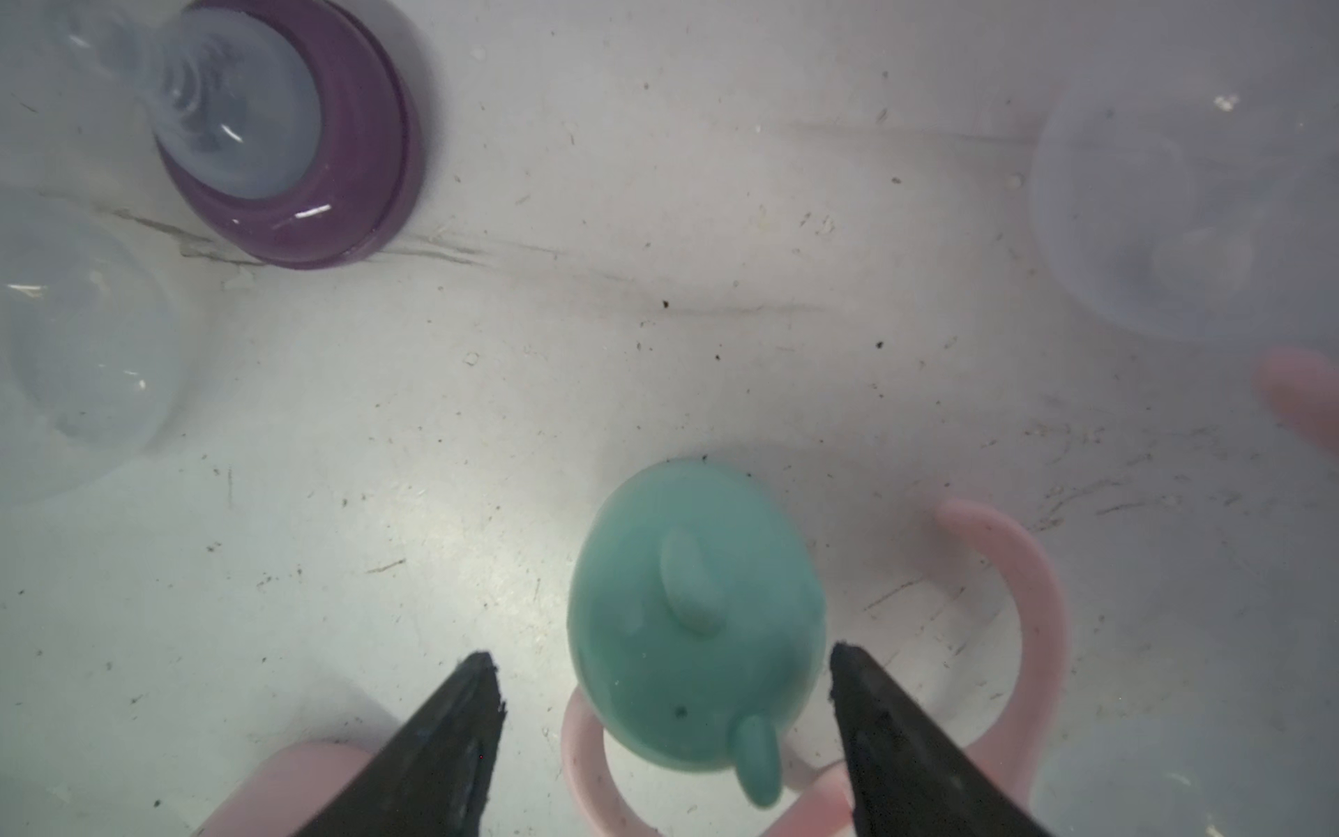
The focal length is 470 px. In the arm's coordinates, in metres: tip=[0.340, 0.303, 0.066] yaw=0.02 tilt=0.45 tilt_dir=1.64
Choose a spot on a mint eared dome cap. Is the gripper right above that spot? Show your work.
Mint eared dome cap: pixel (696, 616)
Spot straight below the gripper: (664, 676)
Error right in the picture ≈ 0.006 m
Error up in the picture ≈ 0.014 m
Picture right, in the arm's axes = (cos(yaw), sin(yaw)) = (cos(0.02), sin(0.02)) = (1.000, 0.020)
Picture up, in the arm's axes = (-sin(yaw), cos(yaw)) = (-0.020, 1.000)
Move = error right × picture right + error up × picture up = 0.006 × (1.000, 0.020) + 0.014 × (-0.020, 1.000) = (0.006, 0.014) m
New position = tip + move = (0.340, 0.303) + (0.006, 0.014) = (0.346, 0.317) m
Length of the move = √(0.006² + 0.014²) = 0.015 m
Lined up (within 0.02 m)? 0.015 < 0.02, so yes
